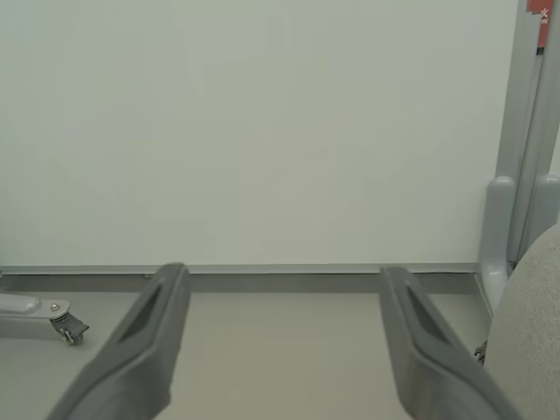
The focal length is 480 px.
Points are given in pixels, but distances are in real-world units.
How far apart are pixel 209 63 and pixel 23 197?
0.443 meters

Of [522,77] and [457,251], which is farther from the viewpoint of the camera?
[457,251]

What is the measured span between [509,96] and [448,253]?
10.52 inches

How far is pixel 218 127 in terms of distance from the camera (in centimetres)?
75.9

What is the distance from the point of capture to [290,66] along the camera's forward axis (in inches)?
27.64

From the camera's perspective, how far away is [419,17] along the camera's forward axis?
65.5cm

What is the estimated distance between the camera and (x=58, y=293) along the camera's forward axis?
982 millimetres

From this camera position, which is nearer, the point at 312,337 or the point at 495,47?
the point at 495,47

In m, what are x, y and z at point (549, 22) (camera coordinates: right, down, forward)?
(0.353, -0.245, 0.641)

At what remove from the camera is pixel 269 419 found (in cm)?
65.9

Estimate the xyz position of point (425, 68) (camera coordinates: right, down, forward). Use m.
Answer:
(0.203, -0.196, 0.682)

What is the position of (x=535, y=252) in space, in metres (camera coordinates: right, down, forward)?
(0.241, 0.041, 0.452)

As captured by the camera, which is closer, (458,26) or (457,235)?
(458,26)

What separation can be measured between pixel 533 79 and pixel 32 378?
35.81 inches

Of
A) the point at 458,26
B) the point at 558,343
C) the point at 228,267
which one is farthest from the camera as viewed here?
the point at 228,267

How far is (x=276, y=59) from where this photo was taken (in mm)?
701

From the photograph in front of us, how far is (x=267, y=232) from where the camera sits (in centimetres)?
83.7

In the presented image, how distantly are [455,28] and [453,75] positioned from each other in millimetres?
61

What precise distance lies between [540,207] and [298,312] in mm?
428

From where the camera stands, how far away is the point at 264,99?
28.71 inches

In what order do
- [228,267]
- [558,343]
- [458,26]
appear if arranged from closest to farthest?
1. [558,343]
2. [458,26]
3. [228,267]

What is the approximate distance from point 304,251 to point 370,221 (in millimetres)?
128

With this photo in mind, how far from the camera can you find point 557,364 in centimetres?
34.5
